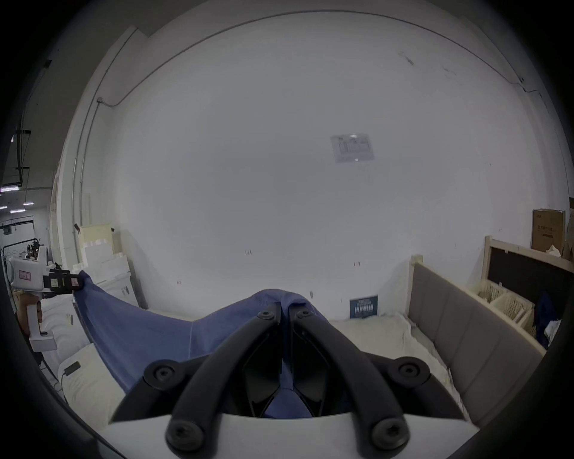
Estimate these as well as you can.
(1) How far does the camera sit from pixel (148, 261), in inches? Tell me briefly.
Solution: Looking through the camera, pixel (148, 261) is about 45.4 inches away.
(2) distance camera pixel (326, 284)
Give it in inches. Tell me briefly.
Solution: From the lens, pixel (326, 284) is about 36.4 inches away.
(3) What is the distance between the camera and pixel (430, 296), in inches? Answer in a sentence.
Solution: Seen from the camera, pixel (430, 296) lies at a depth of 21.5 inches.
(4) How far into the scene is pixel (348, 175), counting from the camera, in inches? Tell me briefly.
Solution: The scene depth at pixel (348, 175) is 33.4 inches.
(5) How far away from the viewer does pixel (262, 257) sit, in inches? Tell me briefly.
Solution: The z-distance from the camera to pixel (262, 257) is 38.1 inches.
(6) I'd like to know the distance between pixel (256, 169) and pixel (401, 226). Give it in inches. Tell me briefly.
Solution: The distance from pixel (256, 169) to pixel (401, 226) is 35.2 inches.
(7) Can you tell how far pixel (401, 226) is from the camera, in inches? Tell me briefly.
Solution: Pixel (401, 226) sits 32.5 inches from the camera.
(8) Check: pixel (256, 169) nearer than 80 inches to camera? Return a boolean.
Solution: true
